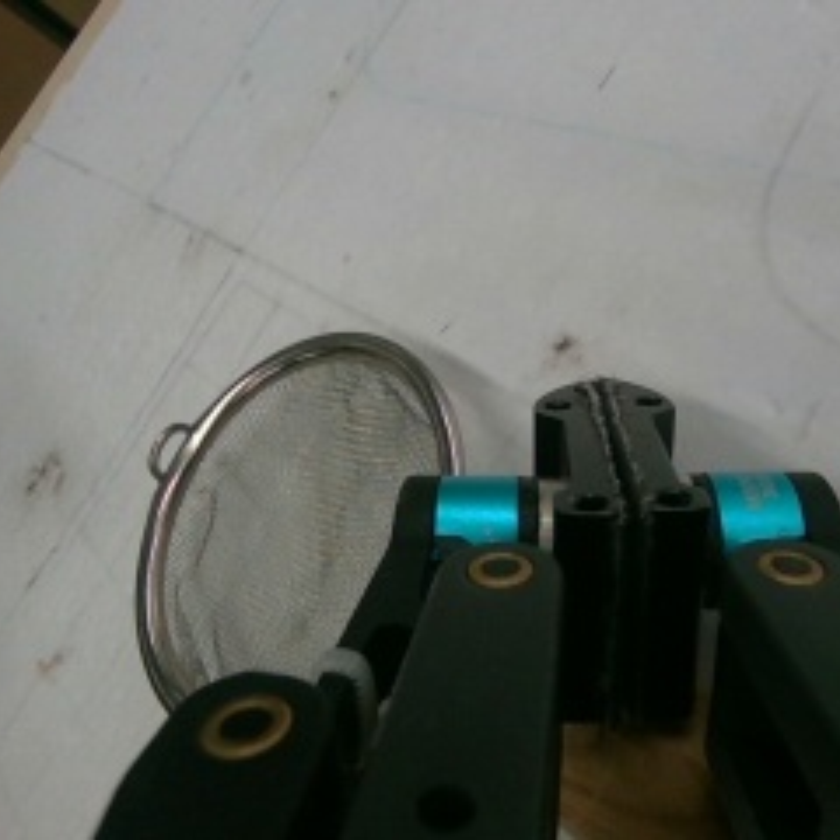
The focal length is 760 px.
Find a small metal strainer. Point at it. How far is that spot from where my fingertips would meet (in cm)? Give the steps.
Where the fingertips would meet: at (577, 463), depth ≈ 11.2 cm
Small metal strainer: at (292, 463), depth ≈ 14.6 cm
Ahead = object depth − fingertip depth = 14.6 − 11.2 = 3.4 cm
Right of the fingertips ≈ -5.2 cm
Down from the fingertips ≈ 0.2 cm
Total distance = √(ahead² + right² + down²) = √(3.4² + (-5.2)² + 0.2²) = 6.2 cm
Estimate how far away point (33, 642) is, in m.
0.176
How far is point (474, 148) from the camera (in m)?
0.158
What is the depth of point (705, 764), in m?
0.079
